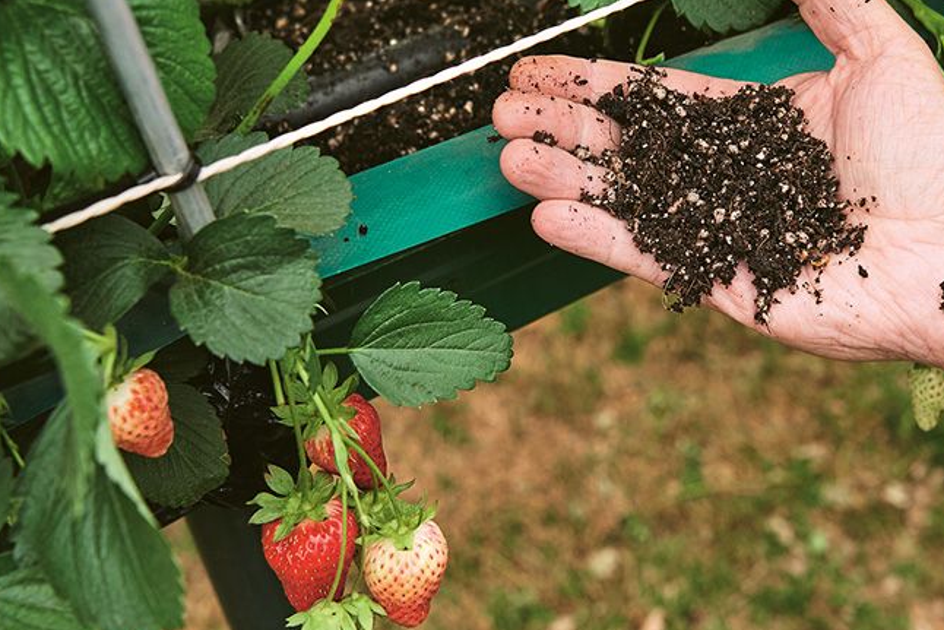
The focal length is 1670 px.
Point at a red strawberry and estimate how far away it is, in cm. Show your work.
Position in the image: (310, 554)
Opposite edges: (285, 597), (341, 502)
Size in pixels = sqrt((341 - 285)**2 + (597 - 502)**2) = 110 px
Physical size ~ 3.6 cm
Distance = focal length * physical size / size in pixels = 1670 * 3.6 / 110 = 54.7 cm
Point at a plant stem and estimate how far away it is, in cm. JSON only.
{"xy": [294, 63], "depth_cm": 55.6}
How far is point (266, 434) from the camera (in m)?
0.573
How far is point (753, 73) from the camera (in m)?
0.658
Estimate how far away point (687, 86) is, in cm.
64.2
